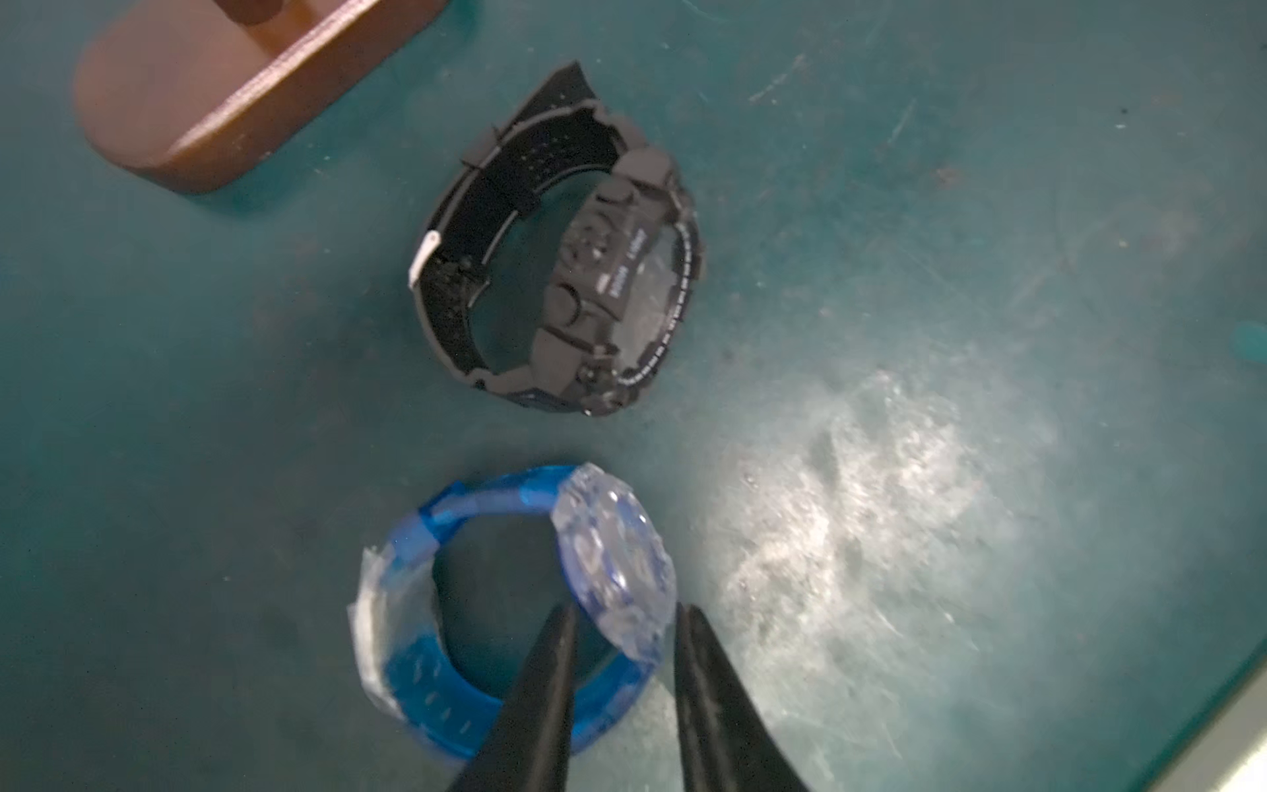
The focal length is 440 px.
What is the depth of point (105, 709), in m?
0.126
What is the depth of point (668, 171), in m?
0.091
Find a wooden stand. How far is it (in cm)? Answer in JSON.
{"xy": [200, 80], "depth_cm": 12.6}
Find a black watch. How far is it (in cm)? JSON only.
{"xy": [627, 273], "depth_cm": 8.5}
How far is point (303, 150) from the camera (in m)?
0.138
